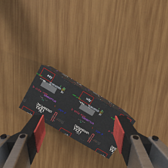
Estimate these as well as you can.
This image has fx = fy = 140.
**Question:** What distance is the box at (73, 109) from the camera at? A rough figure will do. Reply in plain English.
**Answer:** 20 cm.

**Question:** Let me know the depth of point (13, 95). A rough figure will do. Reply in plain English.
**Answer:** 26 cm, roughly.

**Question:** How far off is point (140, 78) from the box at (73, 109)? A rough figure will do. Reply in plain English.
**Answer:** I get 14 cm.

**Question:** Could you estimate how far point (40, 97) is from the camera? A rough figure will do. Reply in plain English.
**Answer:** Depth: 20 cm.

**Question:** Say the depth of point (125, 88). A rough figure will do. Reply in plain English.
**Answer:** I'd say 26 cm.

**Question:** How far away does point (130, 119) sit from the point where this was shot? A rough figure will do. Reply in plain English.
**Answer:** It's roughly 20 cm from the lens.

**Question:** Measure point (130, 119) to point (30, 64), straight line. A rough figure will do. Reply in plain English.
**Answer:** About 19 cm.

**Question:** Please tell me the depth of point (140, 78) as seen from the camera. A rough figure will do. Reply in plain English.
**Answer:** The camera is 26 cm from point (140, 78).

